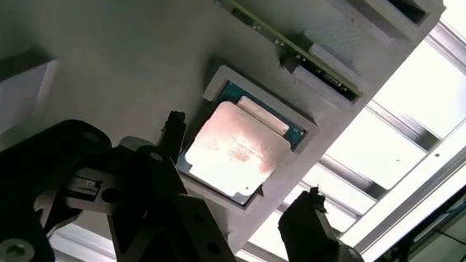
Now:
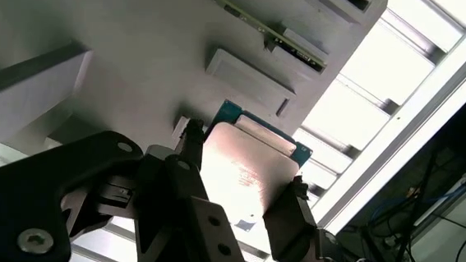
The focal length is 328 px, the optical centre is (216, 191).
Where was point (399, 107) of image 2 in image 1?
[439, 141]
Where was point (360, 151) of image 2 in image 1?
[387, 191]
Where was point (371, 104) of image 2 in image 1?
[404, 136]
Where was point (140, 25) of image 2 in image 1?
[122, 31]
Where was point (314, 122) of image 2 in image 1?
[334, 156]
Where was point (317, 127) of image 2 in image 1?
[338, 161]
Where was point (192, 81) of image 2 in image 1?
[187, 103]
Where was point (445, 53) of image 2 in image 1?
out of view
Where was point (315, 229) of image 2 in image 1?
on the gripper
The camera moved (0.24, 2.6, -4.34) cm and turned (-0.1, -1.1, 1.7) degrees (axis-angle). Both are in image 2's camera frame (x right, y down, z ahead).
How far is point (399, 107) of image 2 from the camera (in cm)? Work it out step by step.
Same point in image 1: (439, 141)
Lens distortion: small
Corrected for the turn = (439, 141) rotated by (0.1, 1.1, -1.7) degrees = (447, 133)
Parallax in x = 447 - 399 = 48 px
Pixels from centre = 447 - 216 = 231 px
Depth = (focal length * move right - pixels from centre * move ahead) / parallax = (328 * 0.24 - 231 * (-4.34)) / 48 = (78.72 - (-1002.54)) / 48 = 1081.26 / 48 = 22.5 cm
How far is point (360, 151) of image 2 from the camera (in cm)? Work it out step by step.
Same point in image 1: (387, 191)
Lens distortion: small
Corrected for the turn = (387, 191) rotated by (0.1, 1.1, -1.7) degrees = (395, 185)
Parallax in x = 395 - 360 = 35 px
Pixels from centre = 395 - 216 = 179 px
Depth = (focal length * move right - pixels from centre * move ahead) / parallax = (328 * 0.24 - 179 * (-4.34)) / 35 = (78.72 - (-776.86)) / 35 = 855.58 / 35 = 24.4 cm
